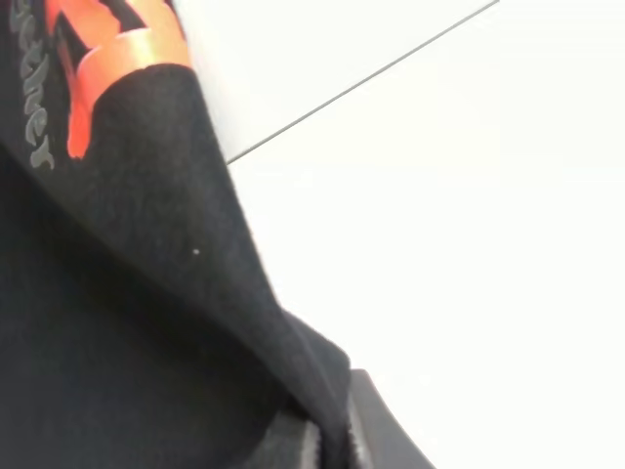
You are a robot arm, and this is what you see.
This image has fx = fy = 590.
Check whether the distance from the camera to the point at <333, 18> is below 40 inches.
yes
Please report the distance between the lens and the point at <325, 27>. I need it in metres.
approximately 0.454 metres
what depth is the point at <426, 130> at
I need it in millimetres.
approximately 441 millimetres
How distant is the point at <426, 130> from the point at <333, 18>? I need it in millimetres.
approximately 111 millimetres
